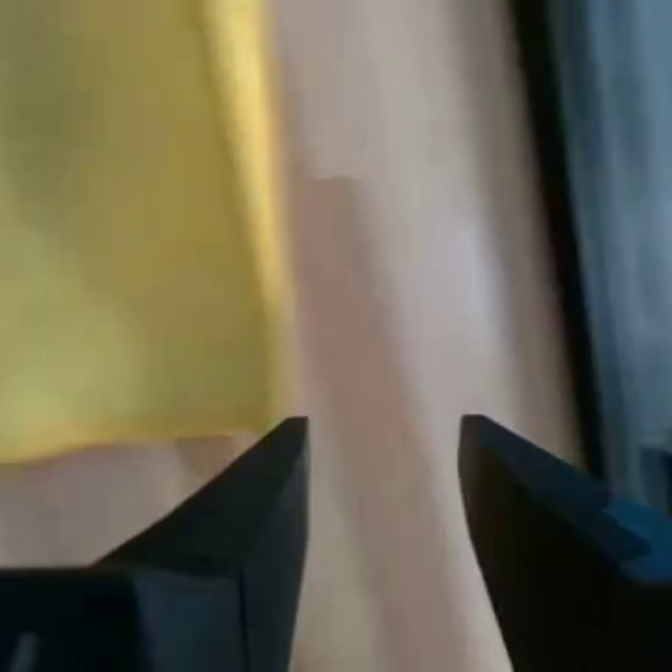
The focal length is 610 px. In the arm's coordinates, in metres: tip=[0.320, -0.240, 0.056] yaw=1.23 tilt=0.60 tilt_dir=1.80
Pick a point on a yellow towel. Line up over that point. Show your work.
Yellow towel: pixel (0, 204)
Spot straight below the gripper: (251, 397)
Error right in the picture ≈ -0.059 m
Error up in the picture ≈ 0.047 m
Picture right, in the arm's axes = (cos(yaw), sin(yaw)) = (cos(1.23), sin(1.23)) = (0.334, 0.942)
Picture up, in the arm's axes = (-sin(yaw), cos(yaw)) = (-0.942, 0.334)
Move = error right * picture right + error up * picture up = -0.059 * (0.334, 0.942) + 0.047 * (-0.942, 0.334) = (-0.064, -0.040) m
Goal = tip + move = (0.320, -0.240) + (-0.064, -0.040) = (0.256, -0.280) m
Length of the move = sqrt((-0.064)^2 + (-0.040)^2) = 0.075 m
Lined up to begin with (within 0.02 m)? 0.075 >= 0.02, so no
